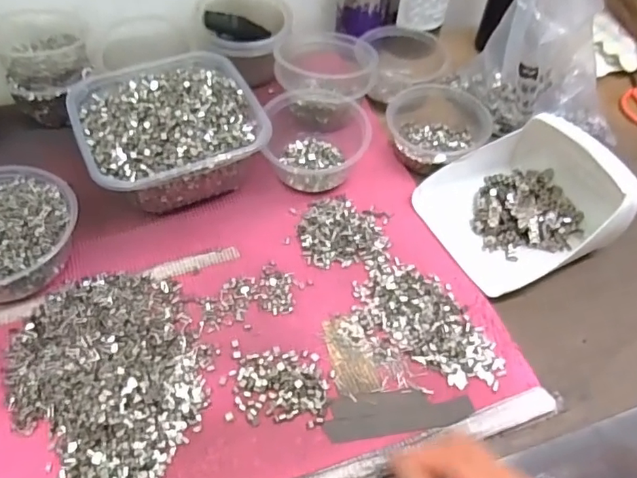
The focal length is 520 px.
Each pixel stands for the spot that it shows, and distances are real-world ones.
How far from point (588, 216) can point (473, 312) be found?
18.1 centimetres

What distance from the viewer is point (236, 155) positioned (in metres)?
0.508

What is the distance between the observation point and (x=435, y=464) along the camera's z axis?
33.5 centimetres

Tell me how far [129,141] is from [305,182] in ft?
0.591

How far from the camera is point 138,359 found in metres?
0.433

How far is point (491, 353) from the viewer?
45.5 centimetres

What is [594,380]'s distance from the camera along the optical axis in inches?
17.99

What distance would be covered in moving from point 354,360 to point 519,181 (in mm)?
274

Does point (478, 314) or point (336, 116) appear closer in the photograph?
point (478, 314)

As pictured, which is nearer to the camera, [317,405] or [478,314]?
[317,405]

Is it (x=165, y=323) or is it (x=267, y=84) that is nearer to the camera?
(x=165, y=323)

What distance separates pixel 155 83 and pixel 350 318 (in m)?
0.314

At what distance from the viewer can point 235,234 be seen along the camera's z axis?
0.526 m

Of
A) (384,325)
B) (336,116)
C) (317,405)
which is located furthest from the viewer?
(336,116)

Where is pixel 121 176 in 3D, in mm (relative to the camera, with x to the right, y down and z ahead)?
(-178, -57, 474)

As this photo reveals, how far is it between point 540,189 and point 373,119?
0.674 ft

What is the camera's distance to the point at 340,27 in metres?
0.708

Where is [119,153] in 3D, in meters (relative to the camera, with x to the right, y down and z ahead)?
(-0.182, -0.079, 0.480)

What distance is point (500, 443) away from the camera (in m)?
0.421

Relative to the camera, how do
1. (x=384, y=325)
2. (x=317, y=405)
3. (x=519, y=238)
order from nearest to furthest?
(x=317, y=405) < (x=384, y=325) < (x=519, y=238)

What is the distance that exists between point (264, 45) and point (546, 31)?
0.307 m

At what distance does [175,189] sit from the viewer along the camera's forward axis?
1.647ft

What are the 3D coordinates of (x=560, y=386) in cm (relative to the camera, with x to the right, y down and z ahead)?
(21.0, 12.8, 45.5)
